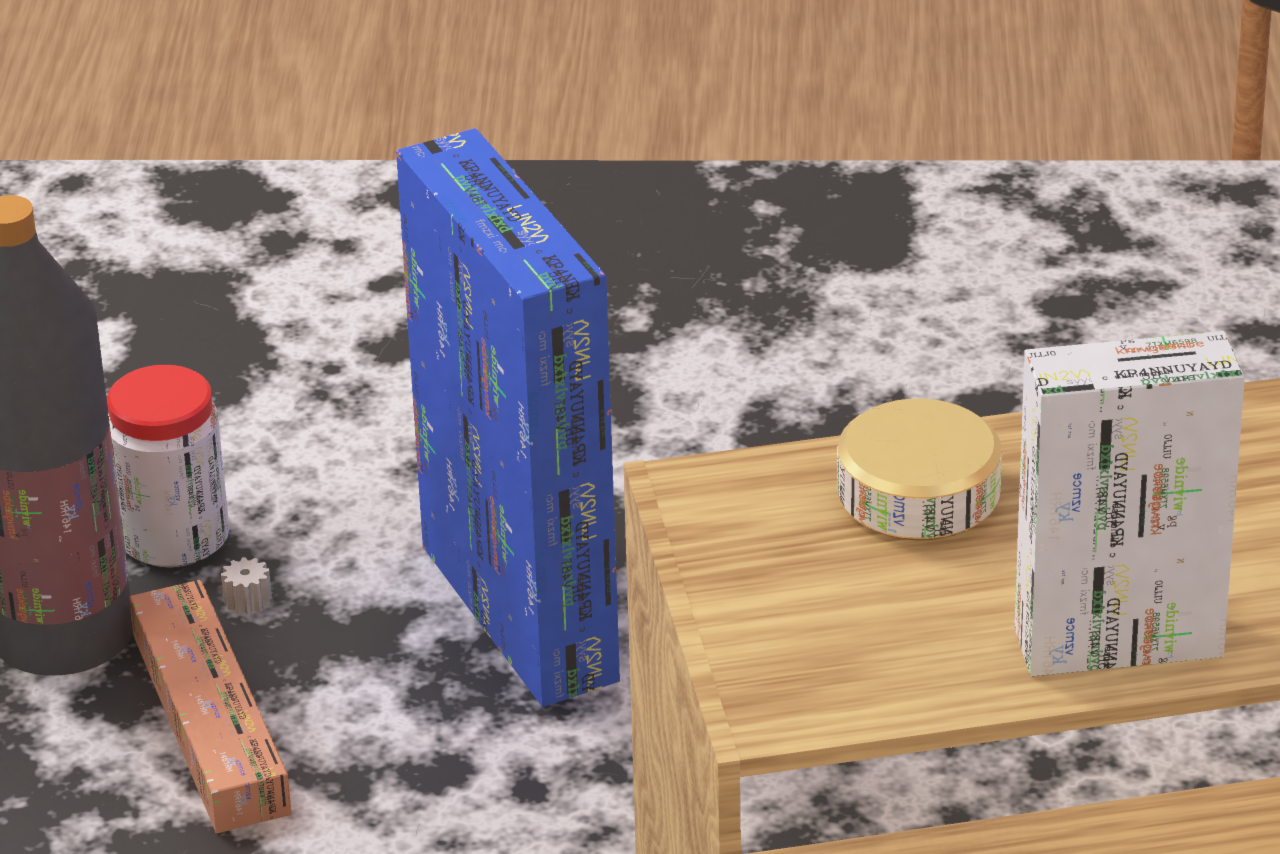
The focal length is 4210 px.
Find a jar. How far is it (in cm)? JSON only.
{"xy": [168, 465], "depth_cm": 260.6}
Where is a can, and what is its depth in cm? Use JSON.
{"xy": [919, 469], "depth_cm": 216.6}
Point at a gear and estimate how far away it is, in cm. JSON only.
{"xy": [246, 586], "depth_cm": 260.6}
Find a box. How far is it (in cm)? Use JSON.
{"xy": [210, 707], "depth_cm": 249.6}
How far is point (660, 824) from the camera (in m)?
2.274
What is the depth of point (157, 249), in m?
2.955
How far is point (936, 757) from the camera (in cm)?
249.4
